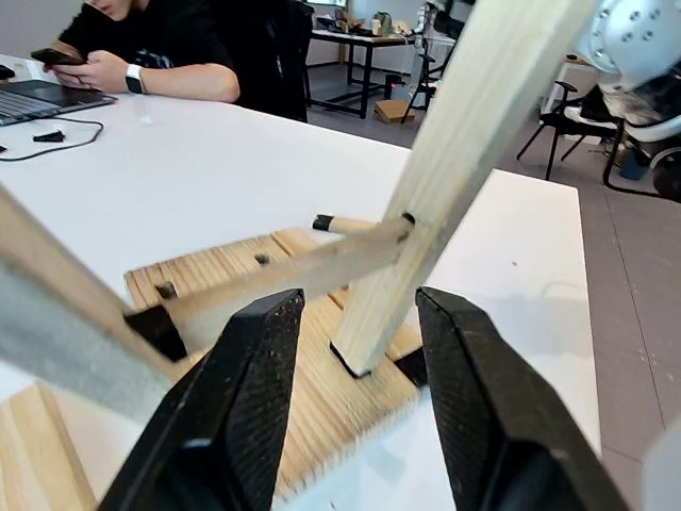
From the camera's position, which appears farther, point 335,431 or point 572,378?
point 572,378

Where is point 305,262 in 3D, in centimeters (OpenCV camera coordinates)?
(-1.8, -0.5, 13.0)

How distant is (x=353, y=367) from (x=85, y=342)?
0.161 meters

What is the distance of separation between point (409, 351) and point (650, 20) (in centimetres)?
26.4

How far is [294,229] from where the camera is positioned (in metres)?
0.377

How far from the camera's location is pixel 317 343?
0.242 m

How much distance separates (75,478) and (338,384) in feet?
0.490

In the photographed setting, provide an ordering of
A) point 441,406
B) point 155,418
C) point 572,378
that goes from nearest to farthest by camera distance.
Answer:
point 155,418
point 441,406
point 572,378

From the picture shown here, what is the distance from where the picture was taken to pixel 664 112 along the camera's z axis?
0.227 meters

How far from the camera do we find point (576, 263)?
0.396 metres

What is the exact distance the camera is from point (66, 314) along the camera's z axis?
78mm

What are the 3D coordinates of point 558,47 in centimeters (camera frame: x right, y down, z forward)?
(7.3, -8.1, 11.3)

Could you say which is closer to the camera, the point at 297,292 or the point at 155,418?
the point at 155,418

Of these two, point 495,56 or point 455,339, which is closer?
point 455,339

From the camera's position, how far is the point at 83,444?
18.6cm

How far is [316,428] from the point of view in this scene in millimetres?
193

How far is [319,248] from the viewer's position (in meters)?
0.136

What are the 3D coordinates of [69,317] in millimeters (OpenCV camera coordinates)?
(-68, 10, 78)

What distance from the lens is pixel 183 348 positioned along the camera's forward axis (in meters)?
0.106

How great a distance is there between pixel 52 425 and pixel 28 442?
0.042 feet

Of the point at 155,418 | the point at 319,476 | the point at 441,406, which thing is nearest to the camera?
the point at 155,418

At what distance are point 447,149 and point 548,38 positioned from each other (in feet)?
0.160

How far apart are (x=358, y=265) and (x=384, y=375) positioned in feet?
0.362
